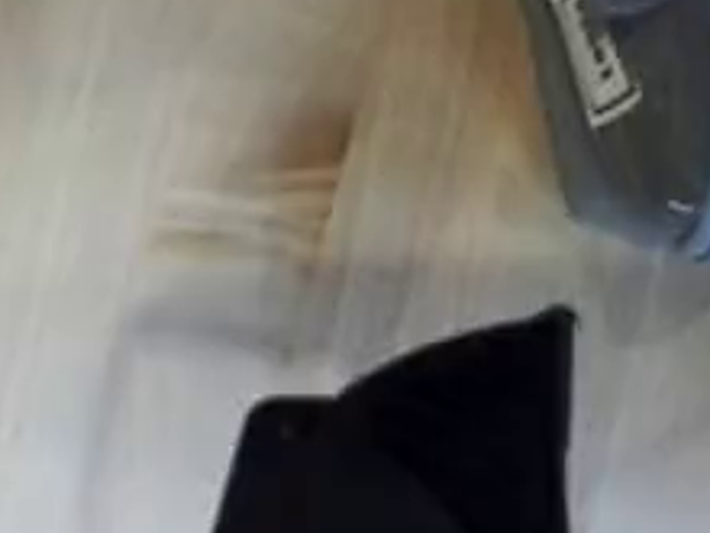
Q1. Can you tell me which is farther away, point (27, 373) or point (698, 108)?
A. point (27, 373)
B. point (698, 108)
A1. A. point (27, 373)

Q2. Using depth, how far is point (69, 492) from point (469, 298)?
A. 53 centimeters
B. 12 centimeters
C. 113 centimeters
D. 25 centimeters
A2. B. 12 centimeters

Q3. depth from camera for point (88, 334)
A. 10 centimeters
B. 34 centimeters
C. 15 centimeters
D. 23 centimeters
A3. B. 34 centimeters

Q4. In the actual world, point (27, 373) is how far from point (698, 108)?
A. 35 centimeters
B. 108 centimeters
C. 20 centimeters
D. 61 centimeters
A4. C. 20 centimeters

